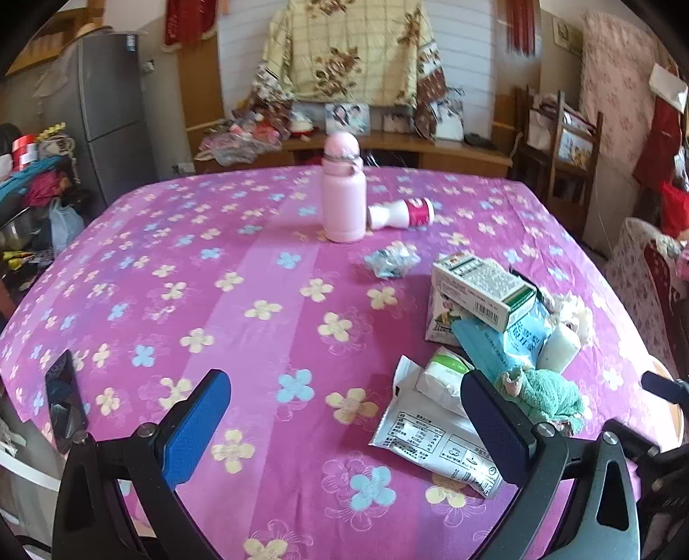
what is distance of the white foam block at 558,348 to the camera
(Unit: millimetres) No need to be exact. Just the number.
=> 191
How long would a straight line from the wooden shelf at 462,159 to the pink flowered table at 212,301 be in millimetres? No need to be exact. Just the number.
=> 1443
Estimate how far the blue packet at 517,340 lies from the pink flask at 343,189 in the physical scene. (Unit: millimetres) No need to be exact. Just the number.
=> 290
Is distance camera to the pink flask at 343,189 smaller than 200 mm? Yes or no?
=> no
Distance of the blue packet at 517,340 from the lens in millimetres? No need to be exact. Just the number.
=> 217
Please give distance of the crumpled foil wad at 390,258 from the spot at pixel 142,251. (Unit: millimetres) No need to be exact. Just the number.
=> 486
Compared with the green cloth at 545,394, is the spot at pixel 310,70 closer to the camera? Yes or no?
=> no
